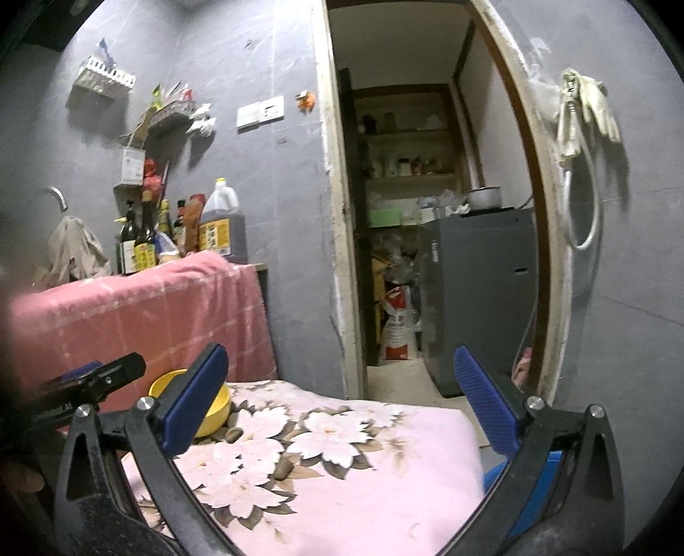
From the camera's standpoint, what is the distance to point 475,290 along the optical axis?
1.006 m

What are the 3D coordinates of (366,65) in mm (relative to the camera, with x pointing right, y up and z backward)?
(219, 1541, -1510)

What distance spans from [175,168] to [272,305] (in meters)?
0.656

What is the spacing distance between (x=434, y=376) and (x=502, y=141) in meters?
1.359

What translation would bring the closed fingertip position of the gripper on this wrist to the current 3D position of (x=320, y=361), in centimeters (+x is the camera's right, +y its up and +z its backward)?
(-5.3, -24.0, -64.6)

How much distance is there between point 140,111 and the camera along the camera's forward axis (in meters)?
0.715

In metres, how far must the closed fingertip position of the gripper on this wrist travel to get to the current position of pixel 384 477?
0.222

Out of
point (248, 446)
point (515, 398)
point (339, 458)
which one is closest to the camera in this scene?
point (515, 398)

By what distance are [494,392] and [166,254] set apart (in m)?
0.795

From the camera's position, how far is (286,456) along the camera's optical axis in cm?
27.9

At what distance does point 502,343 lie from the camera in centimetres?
100.3

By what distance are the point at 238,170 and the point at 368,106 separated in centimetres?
163.8

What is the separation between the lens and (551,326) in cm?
64.6

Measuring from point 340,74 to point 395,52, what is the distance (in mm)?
434

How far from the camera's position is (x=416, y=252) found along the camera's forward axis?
157.3cm

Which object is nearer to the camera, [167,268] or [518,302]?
[167,268]

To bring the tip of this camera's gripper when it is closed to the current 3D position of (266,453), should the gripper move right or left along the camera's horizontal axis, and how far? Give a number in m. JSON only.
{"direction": "left", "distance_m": 0.097}

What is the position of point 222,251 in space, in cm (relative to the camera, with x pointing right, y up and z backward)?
(-29.1, 5.1, -61.9)

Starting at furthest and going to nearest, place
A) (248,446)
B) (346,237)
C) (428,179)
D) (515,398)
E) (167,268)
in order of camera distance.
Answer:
1. (428,179)
2. (346,237)
3. (167,268)
4. (248,446)
5. (515,398)

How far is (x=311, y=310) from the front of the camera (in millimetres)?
764

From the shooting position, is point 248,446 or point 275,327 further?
point 275,327

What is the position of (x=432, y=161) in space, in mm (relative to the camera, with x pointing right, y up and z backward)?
(744, 859, -1824)

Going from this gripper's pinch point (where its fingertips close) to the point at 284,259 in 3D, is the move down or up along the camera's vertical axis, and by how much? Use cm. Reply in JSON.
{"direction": "up", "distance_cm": 7.2}

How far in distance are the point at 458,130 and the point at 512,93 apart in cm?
116.3

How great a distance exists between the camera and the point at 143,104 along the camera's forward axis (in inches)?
28.21

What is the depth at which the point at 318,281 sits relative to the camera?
29.63 inches
